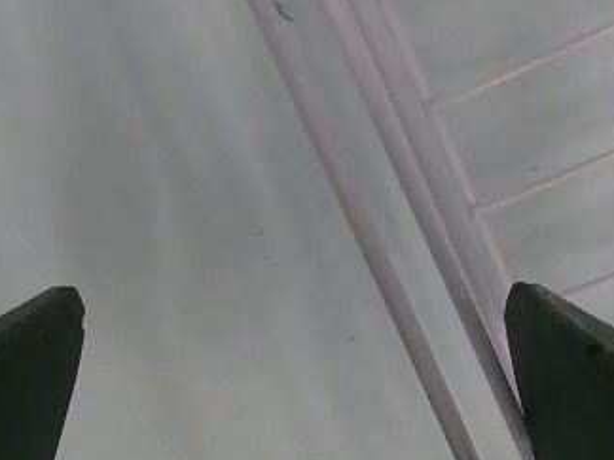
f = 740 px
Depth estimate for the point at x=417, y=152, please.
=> 208 mm
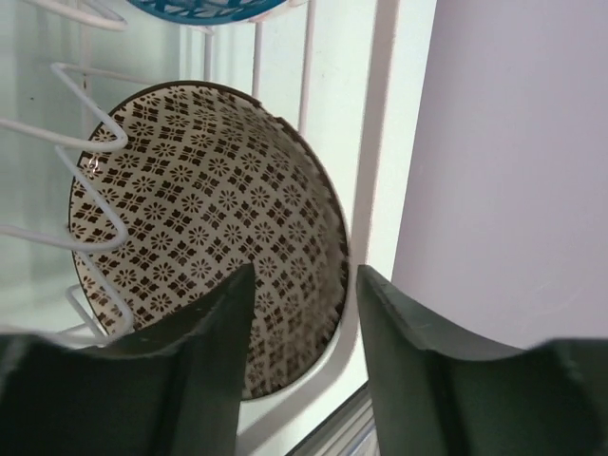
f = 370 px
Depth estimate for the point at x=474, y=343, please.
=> 72 mm
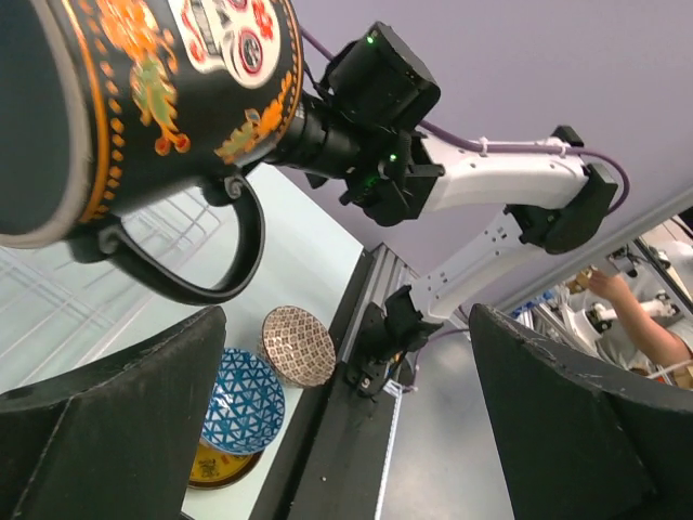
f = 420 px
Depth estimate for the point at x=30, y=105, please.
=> 101 mm
